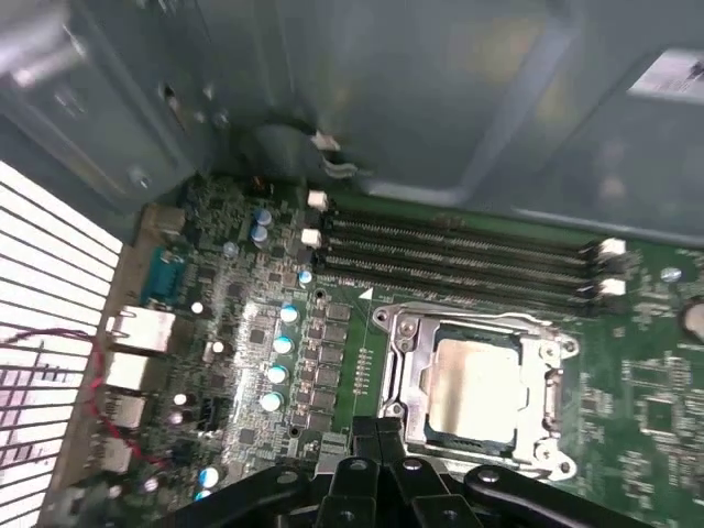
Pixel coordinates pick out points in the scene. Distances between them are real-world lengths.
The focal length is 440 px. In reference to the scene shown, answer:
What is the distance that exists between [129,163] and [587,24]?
14.8 cm

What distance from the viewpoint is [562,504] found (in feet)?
0.313

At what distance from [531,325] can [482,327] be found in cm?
2.5

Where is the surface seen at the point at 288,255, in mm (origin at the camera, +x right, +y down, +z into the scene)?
(-31, -7, 224)

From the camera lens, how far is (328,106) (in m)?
0.172

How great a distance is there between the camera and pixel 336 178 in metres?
0.226

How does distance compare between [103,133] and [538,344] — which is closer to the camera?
[103,133]

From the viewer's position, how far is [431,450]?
197 mm

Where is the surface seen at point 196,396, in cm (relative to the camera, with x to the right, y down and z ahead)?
(-7.2, 6.0, 20.4)

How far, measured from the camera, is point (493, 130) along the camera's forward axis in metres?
0.168

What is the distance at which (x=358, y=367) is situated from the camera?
0.688 feet

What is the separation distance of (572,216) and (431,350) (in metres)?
0.101

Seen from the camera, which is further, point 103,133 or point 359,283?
point 359,283

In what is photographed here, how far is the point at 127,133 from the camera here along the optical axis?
142 millimetres

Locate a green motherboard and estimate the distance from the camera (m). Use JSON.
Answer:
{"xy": [254, 331], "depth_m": 0.213}

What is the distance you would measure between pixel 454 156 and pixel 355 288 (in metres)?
0.079

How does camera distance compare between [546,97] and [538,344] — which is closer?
[546,97]

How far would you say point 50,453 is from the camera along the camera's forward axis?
15.9 cm
